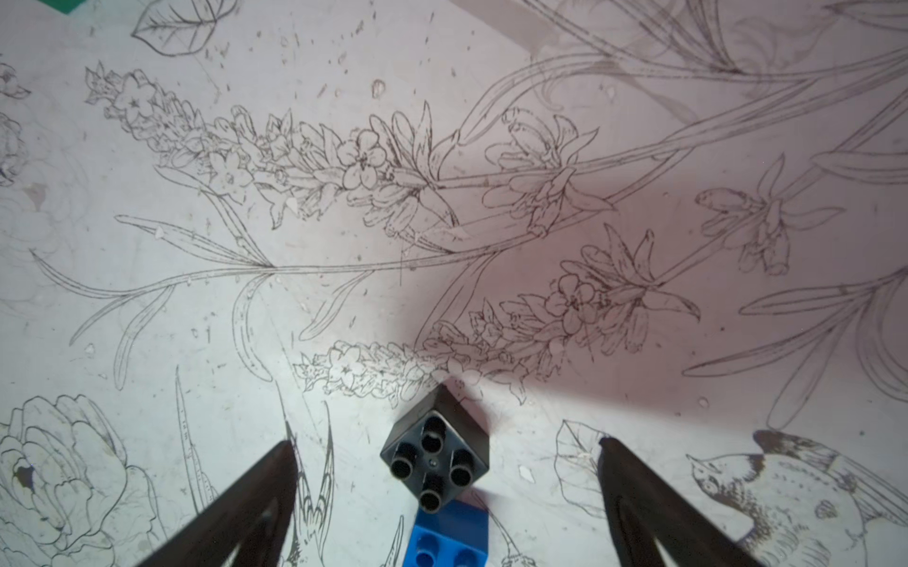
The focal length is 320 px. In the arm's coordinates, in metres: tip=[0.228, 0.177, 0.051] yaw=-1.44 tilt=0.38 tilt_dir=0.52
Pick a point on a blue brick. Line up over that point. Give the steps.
Blue brick: pixel (450, 540)
Going straight down, the gripper lands at: (463, 389)
Gap right in the picture: about -0.003 m
Gap up in the picture: about -0.052 m
Picture right, in the arm's axes = (cos(yaw), sin(yaw)) = (cos(-1.44), sin(-1.44)) = (0.130, -0.991)
Picture up, in the arm's axes = (-sin(yaw), cos(yaw)) = (0.991, 0.130)
Move = gap right * picture right + gap up * picture up = -0.003 * (0.130, -0.991) + (-0.052) * (0.991, 0.130) = (-0.052, -0.004) m
New position = tip + move = (0.228, 0.177) + (-0.052, -0.004) = (0.176, 0.173) m
Length of the move = sqrt((-0.052)^2 + (-0.004)^2) = 0.052 m
Lined up before the move (within 0.02 m)? 0.052 >= 0.02, so no
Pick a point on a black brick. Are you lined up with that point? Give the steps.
Black brick: pixel (435, 461)
Going straight down, the gripper lands at: (463, 389)
Gap right in the picture: about -0.009 m
Gap up in the picture: about -0.019 m
Picture right, in the arm's axes = (cos(yaw), sin(yaw)) = (cos(-1.44), sin(-1.44)) = (0.130, -0.991)
Picture up, in the arm's axes = (-sin(yaw), cos(yaw)) = (0.991, 0.130)
Move = gap right * picture right + gap up * picture up = -0.009 * (0.130, -0.991) + (-0.019) * (0.991, 0.130) = (-0.020, 0.006) m
New position = tip + move = (0.228, 0.177) + (-0.020, 0.006) = (0.208, 0.183) m
Length of the move = sqrt((-0.020)^2 + 0.006^2) = 0.021 m
Lined up (within 0.02 m)? 0.021 >= 0.02, so no
